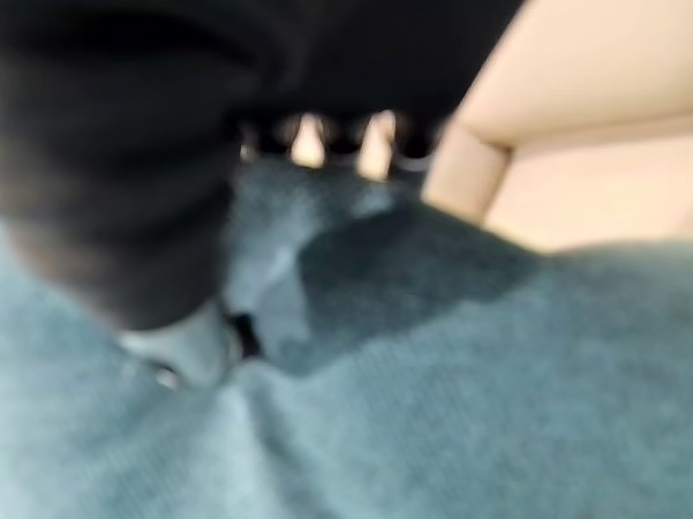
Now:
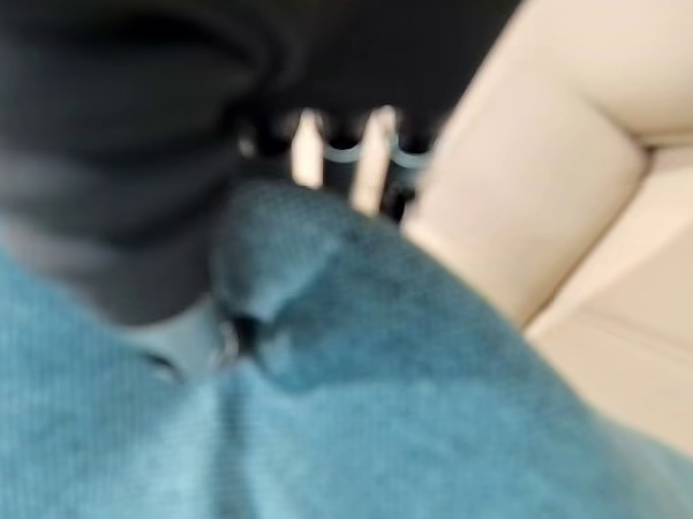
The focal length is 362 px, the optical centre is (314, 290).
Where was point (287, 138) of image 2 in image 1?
on the gripper
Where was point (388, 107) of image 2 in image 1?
on the gripper
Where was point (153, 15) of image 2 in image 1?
on the gripper
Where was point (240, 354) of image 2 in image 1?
moved
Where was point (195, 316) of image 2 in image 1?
moved
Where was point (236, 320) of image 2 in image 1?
on the gripper
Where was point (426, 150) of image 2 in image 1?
on the gripper
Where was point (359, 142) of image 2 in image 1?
on the gripper
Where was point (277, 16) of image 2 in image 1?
on the gripper
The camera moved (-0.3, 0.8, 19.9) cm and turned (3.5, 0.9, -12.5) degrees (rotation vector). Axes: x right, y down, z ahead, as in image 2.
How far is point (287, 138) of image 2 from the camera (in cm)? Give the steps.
Match in image 1: it moves with the camera, so can't triangulate
Estimated depth ≈ 9.8 cm
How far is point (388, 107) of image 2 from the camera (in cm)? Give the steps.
Match in image 1: it moves with the camera, so can't triangulate
Estimated depth ≈ 7.8 cm
